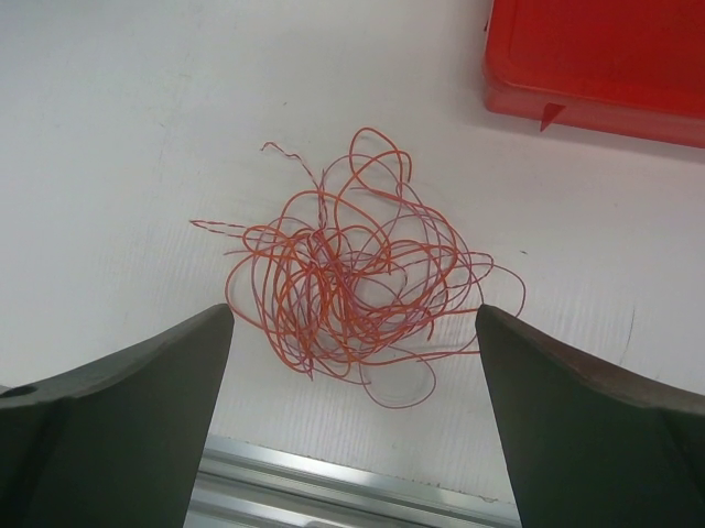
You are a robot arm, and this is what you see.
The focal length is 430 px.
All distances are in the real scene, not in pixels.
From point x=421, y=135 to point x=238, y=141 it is 0.14 metres.
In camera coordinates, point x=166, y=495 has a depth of 0.10 metres.
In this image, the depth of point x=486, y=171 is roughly 0.34 metres.
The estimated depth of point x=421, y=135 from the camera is 0.34 metres.
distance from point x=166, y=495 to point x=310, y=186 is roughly 0.26 metres
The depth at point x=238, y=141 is 0.34 metres.
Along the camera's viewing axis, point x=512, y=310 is 0.32 metres out.
